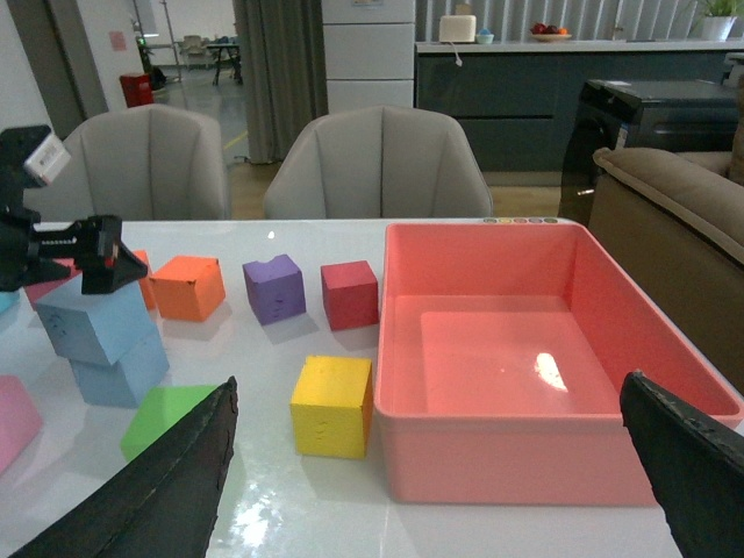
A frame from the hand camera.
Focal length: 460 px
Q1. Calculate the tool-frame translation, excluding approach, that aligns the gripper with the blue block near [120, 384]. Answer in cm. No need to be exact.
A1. left: 25, down: 23

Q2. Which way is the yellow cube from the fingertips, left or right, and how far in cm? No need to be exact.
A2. left: 4

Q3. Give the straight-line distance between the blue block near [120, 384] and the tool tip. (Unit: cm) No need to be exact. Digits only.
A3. 43

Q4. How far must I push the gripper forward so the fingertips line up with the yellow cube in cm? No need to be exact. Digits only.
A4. 21

